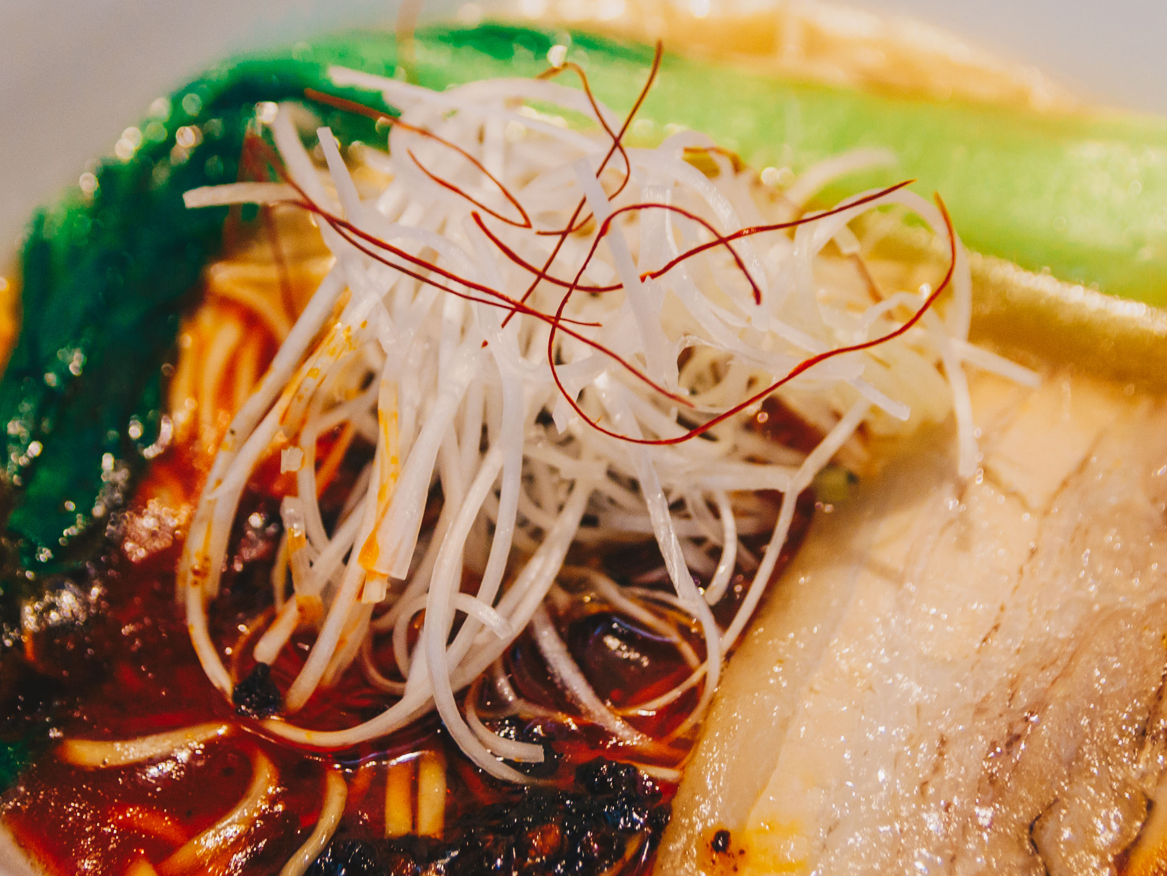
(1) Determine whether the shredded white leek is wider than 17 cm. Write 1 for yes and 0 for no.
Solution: 0
